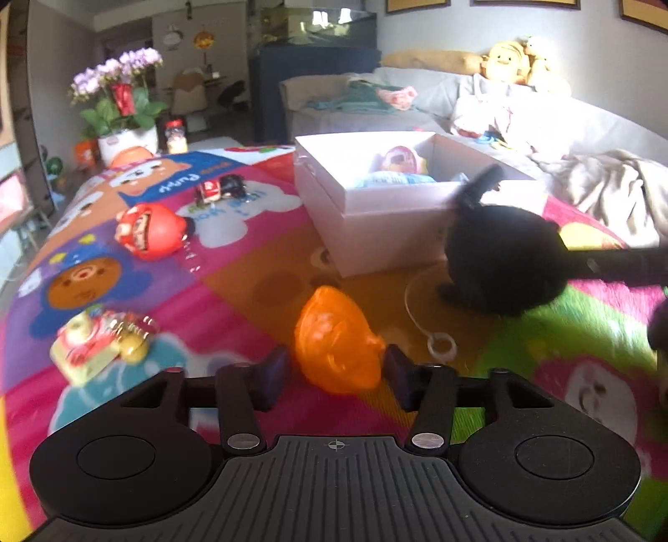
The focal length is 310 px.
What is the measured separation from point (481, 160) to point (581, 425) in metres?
0.31

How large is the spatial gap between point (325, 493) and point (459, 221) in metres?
0.18

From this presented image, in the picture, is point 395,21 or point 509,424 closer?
point 509,424

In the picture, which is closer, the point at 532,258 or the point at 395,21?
the point at 532,258

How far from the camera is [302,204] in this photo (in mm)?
334

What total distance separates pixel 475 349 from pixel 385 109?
1452mm

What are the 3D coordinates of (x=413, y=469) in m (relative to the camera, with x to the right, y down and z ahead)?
(0.015, 0.038, 0.051)

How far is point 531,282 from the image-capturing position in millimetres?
161

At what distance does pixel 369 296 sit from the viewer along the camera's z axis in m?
0.21

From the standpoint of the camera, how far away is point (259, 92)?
1.85 meters

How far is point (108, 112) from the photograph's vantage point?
2.671 ft

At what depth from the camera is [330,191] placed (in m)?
0.22

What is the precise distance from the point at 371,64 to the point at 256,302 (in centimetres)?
233.1

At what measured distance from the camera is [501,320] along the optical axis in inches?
7.39

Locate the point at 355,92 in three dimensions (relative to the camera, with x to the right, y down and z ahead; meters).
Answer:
(0.114, -0.971, 1.453)

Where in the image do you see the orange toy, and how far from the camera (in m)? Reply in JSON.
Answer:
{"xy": [334, 346], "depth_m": 0.130}

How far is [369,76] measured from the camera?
1787mm

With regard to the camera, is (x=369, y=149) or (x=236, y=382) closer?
(x=236, y=382)
